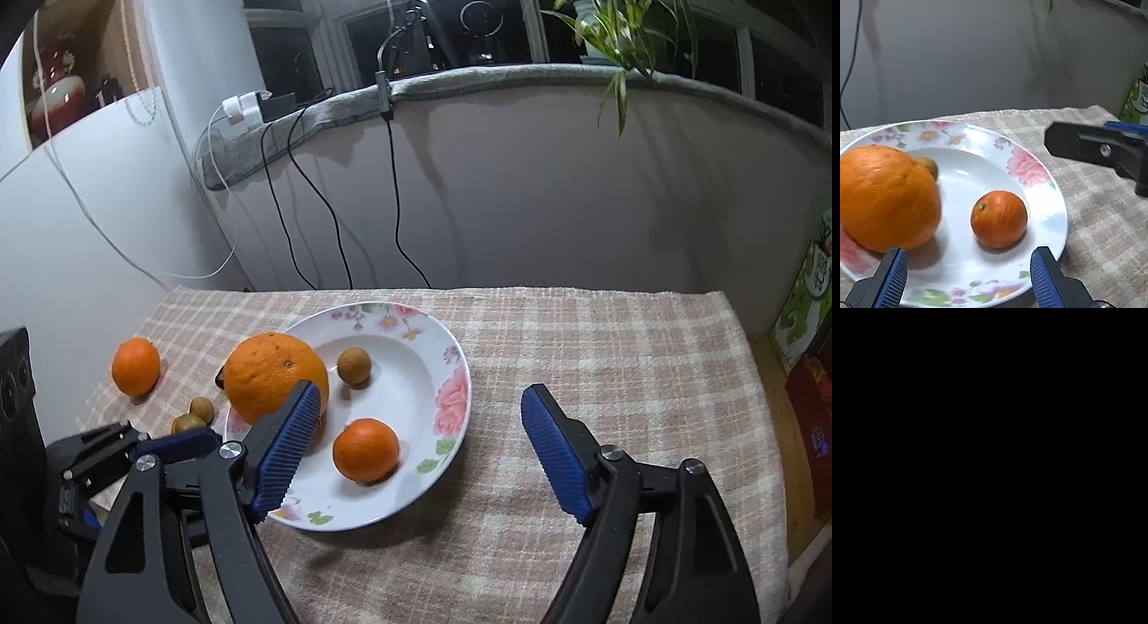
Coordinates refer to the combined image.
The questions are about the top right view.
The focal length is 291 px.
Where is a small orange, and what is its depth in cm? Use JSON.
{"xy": [999, 219], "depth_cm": 19.1}
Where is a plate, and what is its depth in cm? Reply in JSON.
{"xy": [1041, 191], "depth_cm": 22.6}
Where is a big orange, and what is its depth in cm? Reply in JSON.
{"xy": [885, 198], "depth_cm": 14.4}
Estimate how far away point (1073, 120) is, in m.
0.40
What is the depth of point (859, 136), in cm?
29.1
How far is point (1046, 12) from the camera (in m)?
0.48
